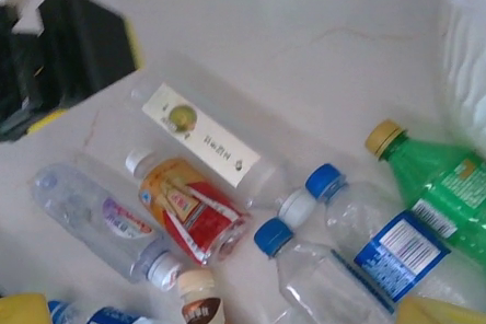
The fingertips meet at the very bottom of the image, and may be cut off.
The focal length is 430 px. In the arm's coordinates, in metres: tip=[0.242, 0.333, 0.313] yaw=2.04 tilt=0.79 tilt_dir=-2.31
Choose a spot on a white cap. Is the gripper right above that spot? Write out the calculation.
White cap: pixel (298, 207)
Going straight down, the gripper lands at: (334, 290)
Error right in the picture ≈ -0.026 m
Error up in the picture ≈ 0.066 m
Picture right, in the arm's axes = (cos(yaw), sin(yaw)) = (cos(2.04), sin(2.04)) = (-0.452, 0.892)
Picture up, in the arm's axes = (-sin(yaw), cos(yaw)) = (-0.892, -0.452)
Move = error right × picture right + error up × picture up = -0.026 × (-0.452, 0.892) + 0.066 × (-0.892, -0.452) = (-0.047, -0.053) m
New position = tip + move = (0.242, 0.333) + (-0.047, -0.053) = (0.195, 0.280) m
Distance to move = √((-0.047)² + (-0.053)²) = 0.071 m
Lined up (within 0.02 m)? 0.071 ≥ 0.02, so no
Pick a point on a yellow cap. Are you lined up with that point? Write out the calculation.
Yellow cap: pixel (388, 130)
Going straight down, the gripper lands at: (334, 290)
Error right in the picture ≈ 0.048 m
Error up in the picture ≈ 0.120 m
Picture right, in the arm's axes = (cos(yaw), sin(yaw)) = (cos(2.04), sin(2.04)) = (-0.452, 0.892)
Picture up, in the arm's axes = (-sin(yaw), cos(yaw)) = (-0.892, -0.452)
Move = error right × picture right + error up × picture up = 0.048 × (-0.452, 0.892) + 0.120 × (-0.892, -0.452) = (-0.129, -0.011) m
New position = tip + move = (0.242, 0.333) + (-0.129, -0.011) = (0.113, 0.322) m
Distance to move = √((-0.129)² + (-0.011)²) = 0.129 m
Lined up (within 0.02 m)? 0.129 ≥ 0.02, so no
